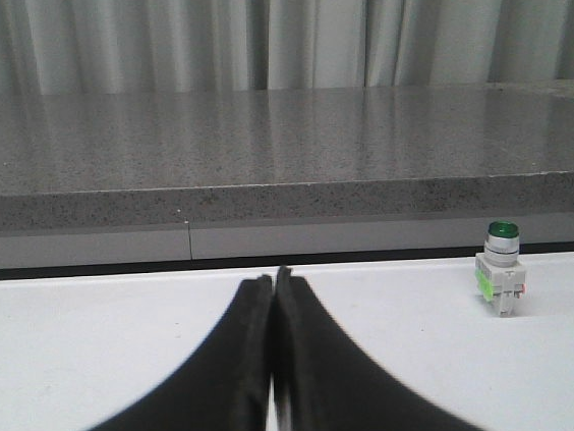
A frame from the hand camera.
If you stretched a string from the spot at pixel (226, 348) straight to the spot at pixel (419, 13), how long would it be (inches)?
Estimated: 44.2 in.
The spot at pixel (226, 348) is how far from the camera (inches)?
Close to 3.4 in.
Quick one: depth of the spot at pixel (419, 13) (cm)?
The depth is 107.0 cm.
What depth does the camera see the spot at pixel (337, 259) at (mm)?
Roughly 566 mm from the viewpoint.
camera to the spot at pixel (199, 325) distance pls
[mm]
That's 451 mm.
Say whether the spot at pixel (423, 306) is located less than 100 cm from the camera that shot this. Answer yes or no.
yes
